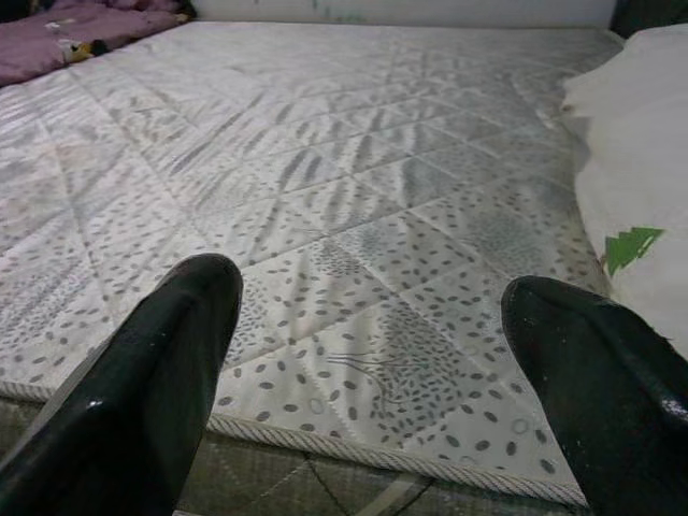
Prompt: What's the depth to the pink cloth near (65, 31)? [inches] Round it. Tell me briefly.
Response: The camera sees the pink cloth near (65, 31) at a depth of 43 in.

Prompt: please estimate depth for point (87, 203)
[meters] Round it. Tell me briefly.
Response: The z-distance from the camera to point (87, 203) is 0.47 m.

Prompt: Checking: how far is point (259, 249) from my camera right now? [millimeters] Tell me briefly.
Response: In this image, the depth of point (259, 249) is roughly 401 mm.

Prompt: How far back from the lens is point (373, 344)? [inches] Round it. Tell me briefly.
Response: Point (373, 344) appears at a camera distance of 12 in.

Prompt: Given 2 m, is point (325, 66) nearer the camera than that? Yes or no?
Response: yes

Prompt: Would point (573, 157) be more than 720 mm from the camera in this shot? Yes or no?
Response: no

